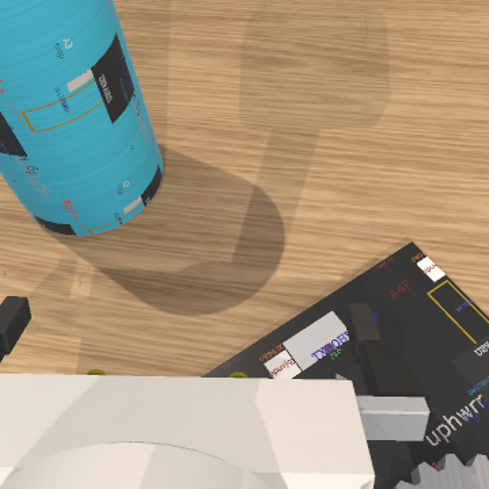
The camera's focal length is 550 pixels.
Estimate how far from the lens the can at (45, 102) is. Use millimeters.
Approximately 177 millimetres.
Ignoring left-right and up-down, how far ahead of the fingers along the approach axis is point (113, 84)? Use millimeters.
Approximately 46 millimetres.
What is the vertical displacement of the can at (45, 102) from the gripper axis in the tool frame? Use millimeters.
61 millimetres up.
